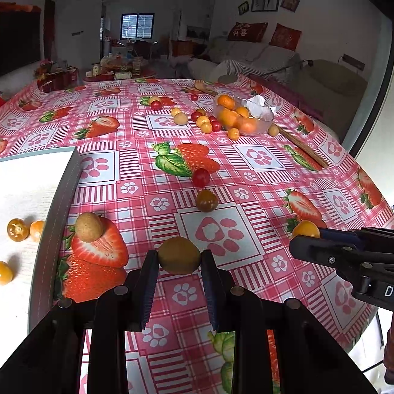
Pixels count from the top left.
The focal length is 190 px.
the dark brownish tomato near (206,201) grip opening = 0.9 inches
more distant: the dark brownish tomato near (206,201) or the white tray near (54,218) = The dark brownish tomato
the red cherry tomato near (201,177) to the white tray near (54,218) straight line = 6.1 inches
